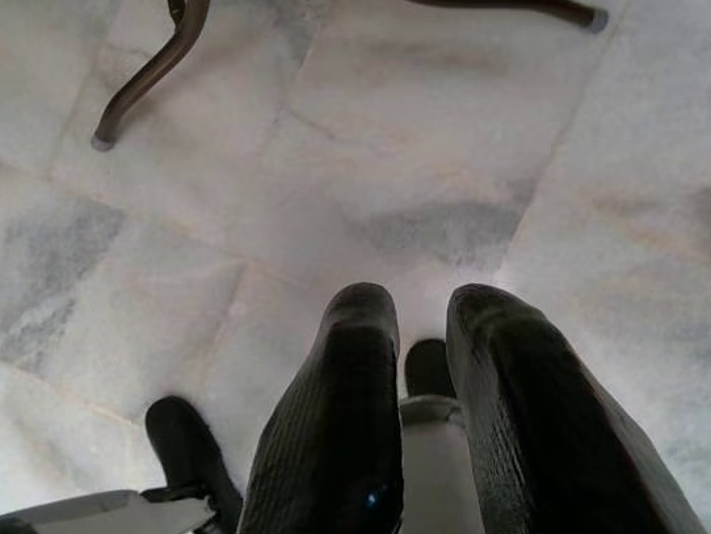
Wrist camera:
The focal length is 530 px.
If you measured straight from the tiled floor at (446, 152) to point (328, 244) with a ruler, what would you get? Approx. 18 centimeters
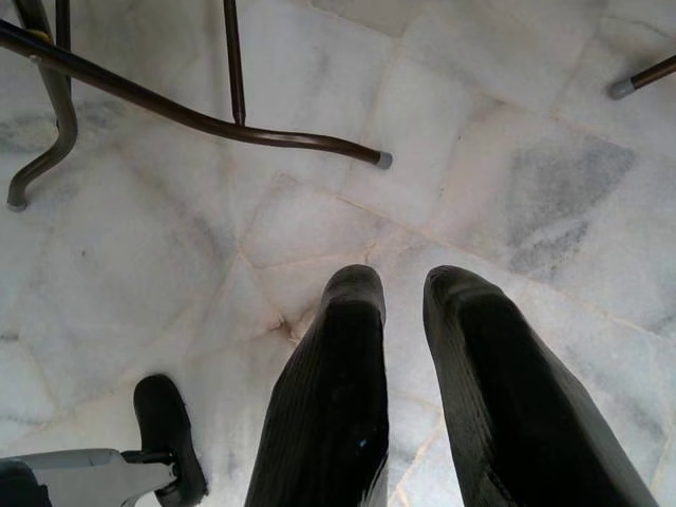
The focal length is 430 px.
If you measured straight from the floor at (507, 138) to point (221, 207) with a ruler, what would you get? Approx. 48 centimeters
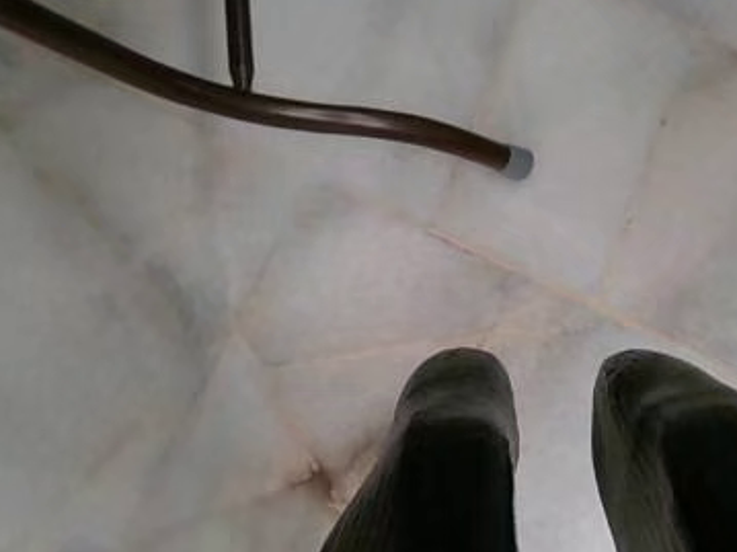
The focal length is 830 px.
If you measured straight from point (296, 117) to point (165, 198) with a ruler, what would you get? Approx. 20 centimeters
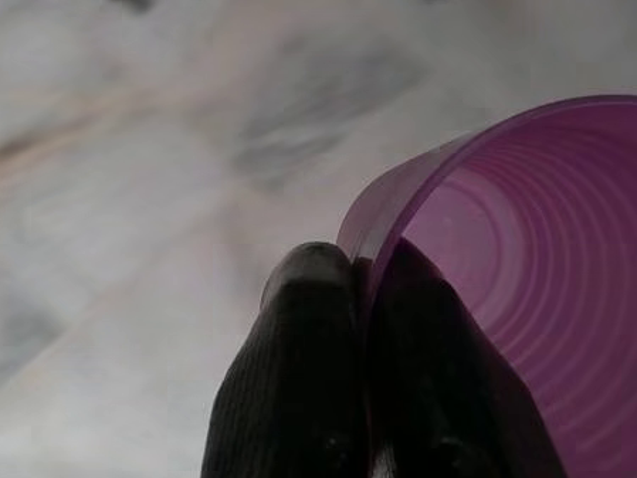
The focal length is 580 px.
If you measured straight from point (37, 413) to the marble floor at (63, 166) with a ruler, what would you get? Approx. 34 centimeters
